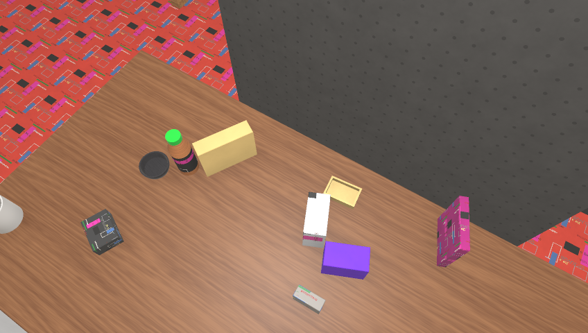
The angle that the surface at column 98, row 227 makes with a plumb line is 90°.
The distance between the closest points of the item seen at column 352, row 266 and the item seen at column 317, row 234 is 0.5 centimetres.
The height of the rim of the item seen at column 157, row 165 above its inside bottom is 1.6 centimetres.
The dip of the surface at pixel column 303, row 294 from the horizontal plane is 0°.
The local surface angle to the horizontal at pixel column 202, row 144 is 0°.
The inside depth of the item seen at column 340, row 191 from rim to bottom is 1.1 centimetres.
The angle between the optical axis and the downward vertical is 27°.
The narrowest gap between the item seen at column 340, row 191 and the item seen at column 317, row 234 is 2.5 centimetres.
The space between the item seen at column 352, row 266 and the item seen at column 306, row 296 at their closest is 4.6 centimetres.
